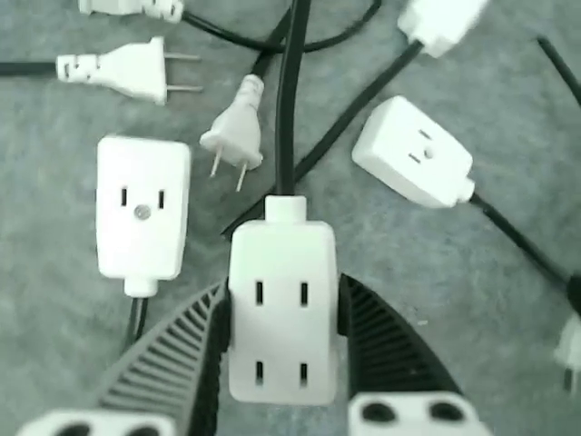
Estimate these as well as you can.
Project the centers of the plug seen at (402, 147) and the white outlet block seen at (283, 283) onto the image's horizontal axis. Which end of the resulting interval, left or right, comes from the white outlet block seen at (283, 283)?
left

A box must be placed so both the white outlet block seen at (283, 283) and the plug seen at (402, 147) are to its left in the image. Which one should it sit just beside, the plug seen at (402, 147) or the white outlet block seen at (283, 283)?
the plug

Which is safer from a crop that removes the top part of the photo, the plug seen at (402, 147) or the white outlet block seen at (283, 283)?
the white outlet block

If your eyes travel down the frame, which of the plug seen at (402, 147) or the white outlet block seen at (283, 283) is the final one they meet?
the white outlet block

